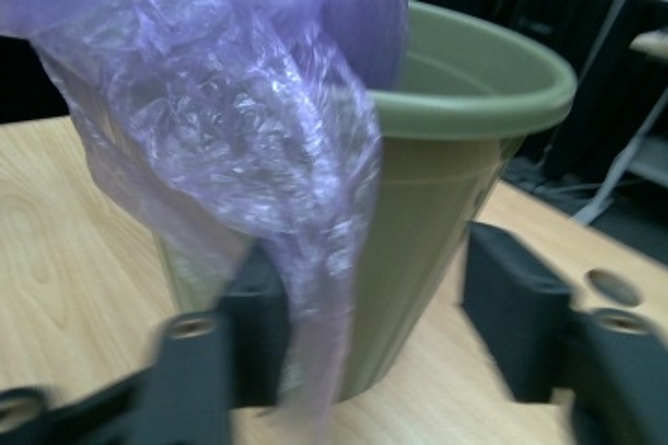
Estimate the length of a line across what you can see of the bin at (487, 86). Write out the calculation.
True size ≈ 23.1 cm
Edge pixels: (343, 398), (501, 28)
Size in pixels = √((501 − 343)² + (398 − 28)²) = 402 px
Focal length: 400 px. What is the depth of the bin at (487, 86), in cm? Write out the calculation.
Distance from the camera = focal length × true size / size in pixels = 400 × 23.1 / 402 = 23.0 cm
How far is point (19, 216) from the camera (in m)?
0.33
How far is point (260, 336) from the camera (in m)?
0.07
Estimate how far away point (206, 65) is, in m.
0.08
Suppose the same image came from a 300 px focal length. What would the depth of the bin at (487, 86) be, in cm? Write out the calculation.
Distance from the camera = focal length × true size / size in pixels = 300 × 23.1 / 402 = 17.2 cm
